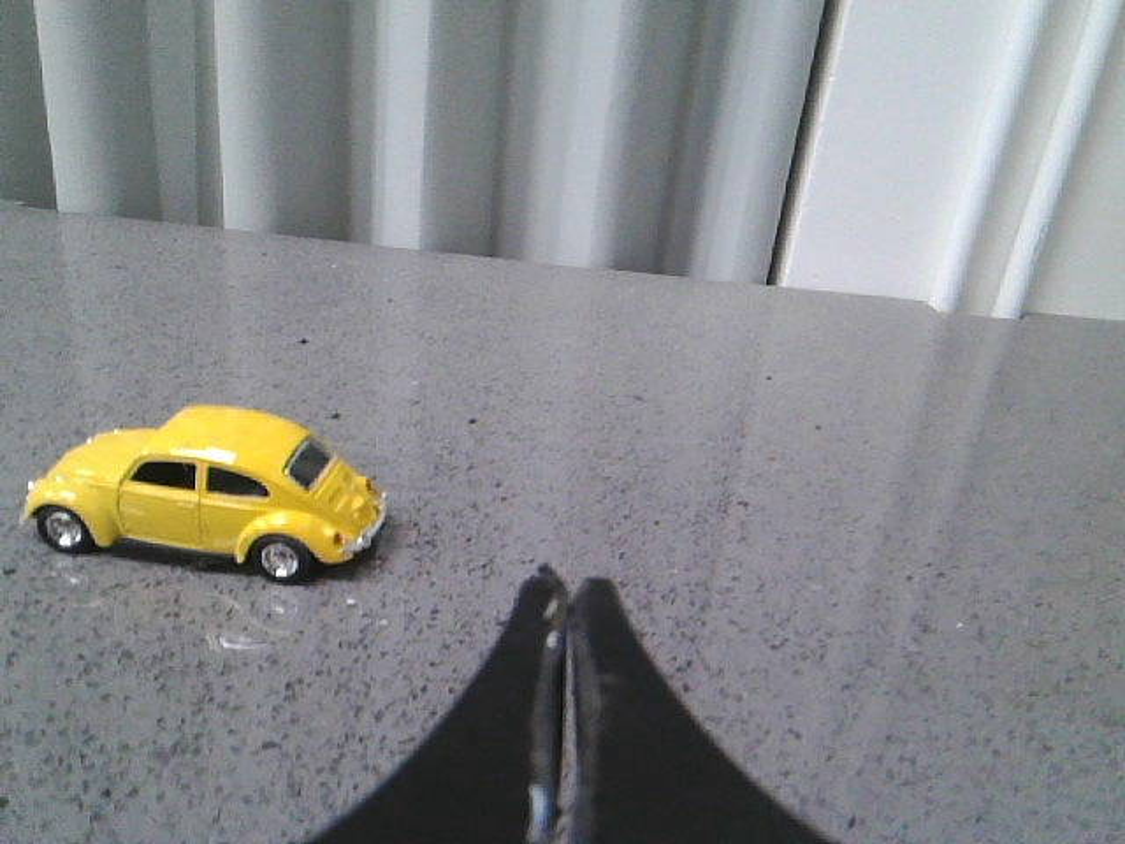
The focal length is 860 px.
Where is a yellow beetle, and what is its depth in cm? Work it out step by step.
Pixel: (236, 482)
Edges: (199, 549), (218, 406)
Size in the image = √((218 − 199)² + (549 − 406)²) = 144 px
Physical size ≈ 4.7 cm
Distance from the camera = focal length × physical size ÷ size in the image = 860 × 4.7 ÷ 144 = 28.1 cm
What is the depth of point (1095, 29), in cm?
55.2
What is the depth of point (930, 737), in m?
0.238
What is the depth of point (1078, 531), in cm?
35.4
